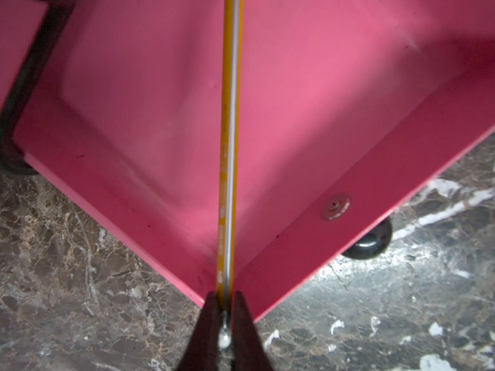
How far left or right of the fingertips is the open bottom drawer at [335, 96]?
0.057 metres to the right
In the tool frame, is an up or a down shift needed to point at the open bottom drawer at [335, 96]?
up
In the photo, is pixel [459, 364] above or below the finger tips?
below
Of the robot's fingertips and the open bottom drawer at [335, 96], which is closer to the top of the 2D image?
the open bottom drawer at [335, 96]
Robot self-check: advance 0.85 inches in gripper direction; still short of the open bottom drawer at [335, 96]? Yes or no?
yes
